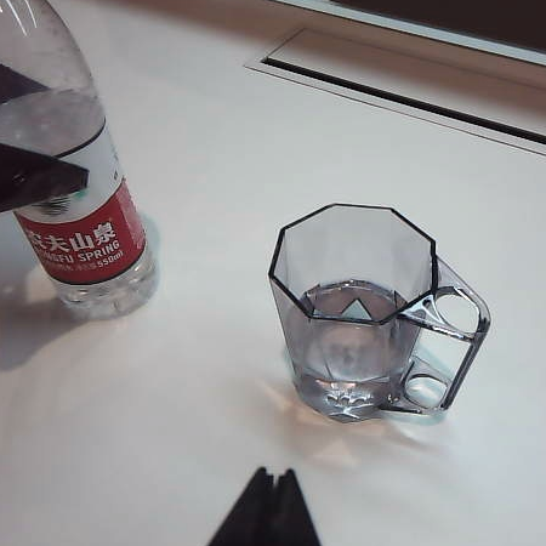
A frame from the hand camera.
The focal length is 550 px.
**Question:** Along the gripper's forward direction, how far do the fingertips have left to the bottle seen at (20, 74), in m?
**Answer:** About 0.190 m.

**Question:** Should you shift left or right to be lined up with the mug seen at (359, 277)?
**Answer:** Confirmed: right.

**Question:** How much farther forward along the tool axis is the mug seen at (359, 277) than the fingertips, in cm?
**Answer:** The mug seen at (359, 277): 20.3 cm.

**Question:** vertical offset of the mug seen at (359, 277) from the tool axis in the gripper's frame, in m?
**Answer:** The TCP, moving up or down in the gripper frame to center on the mug seen at (359, 277), needs to go 0.080 m down.

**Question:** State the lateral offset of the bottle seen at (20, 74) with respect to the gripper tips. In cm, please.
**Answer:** Roughly 13.1 cm left for the bottle seen at (20, 74).

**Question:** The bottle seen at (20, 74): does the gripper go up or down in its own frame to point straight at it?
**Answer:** In the gripper's frame, pointing straight at the bottle seen at (20, 74) requires the gripper to move up.

